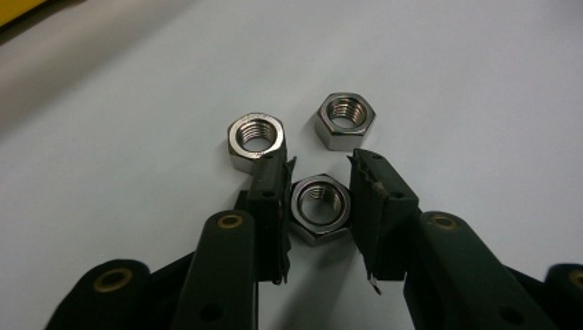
**Question:** What's the distance from my viewpoint to pixel (x=81, y=54) in inches? Return JSON.
**Answer:** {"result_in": 5.5}

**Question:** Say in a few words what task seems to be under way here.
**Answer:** Gripping a metal nut

**Question:** Pixel (x=468, y=103) — depth in inches? Return JSON.
**Answer:** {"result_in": 5.1}

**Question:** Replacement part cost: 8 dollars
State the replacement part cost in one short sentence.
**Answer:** The replacement part costs 8 dollars.

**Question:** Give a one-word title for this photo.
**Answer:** Hardware

**Question:** Estimate how far from the lens the nut near (x=319, y=208) is. (in inches) Return JSON.
**Answer:** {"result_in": 3.8}

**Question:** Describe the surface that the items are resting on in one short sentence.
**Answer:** The items are resting on a plain, pale surface.

